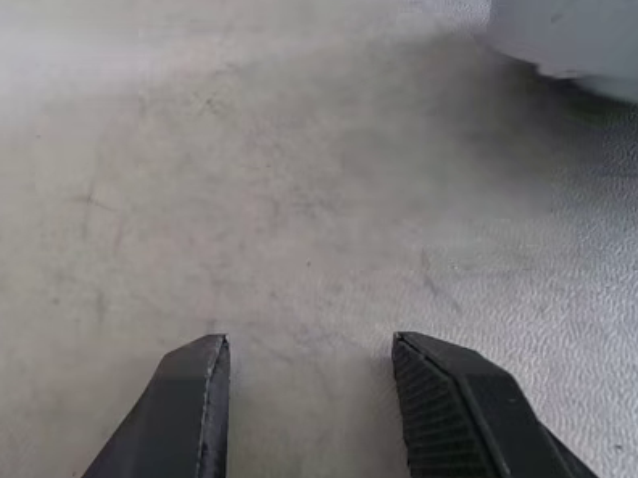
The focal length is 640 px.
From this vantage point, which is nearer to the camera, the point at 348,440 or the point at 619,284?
the point at 348,440

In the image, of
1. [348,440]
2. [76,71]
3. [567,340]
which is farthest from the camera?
[76,71]

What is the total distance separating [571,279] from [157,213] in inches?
3.06

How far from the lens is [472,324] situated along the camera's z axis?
114 mm

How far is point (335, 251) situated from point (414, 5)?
0.254ft

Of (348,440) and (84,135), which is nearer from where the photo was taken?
(348,440)

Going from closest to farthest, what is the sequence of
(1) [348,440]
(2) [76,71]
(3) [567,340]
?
(1) [348,440] < (3) [567,340] < (2) [76,71]

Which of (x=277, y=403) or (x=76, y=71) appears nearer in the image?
(x=277, y=403)

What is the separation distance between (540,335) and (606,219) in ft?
0.076

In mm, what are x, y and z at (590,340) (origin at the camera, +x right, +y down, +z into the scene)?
(46, 18, 112)

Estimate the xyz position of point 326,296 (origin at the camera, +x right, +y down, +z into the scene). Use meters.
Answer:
(0.001, 0.010, 0.105)

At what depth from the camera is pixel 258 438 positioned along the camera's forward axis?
0.283ft

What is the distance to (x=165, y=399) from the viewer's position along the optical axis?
87 mm

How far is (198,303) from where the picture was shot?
0.104m

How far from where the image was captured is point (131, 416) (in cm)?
8.4

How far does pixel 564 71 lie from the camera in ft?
0.366

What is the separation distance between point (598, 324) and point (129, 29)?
4.93 inches

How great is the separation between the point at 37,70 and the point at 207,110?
0.148 feet

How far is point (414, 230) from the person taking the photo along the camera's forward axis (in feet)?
0.402

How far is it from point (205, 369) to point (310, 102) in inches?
2.58

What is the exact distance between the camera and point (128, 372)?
93mm

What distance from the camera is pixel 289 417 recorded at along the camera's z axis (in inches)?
3.49

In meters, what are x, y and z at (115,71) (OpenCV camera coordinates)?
(-0.047, -0.039, 0.147)
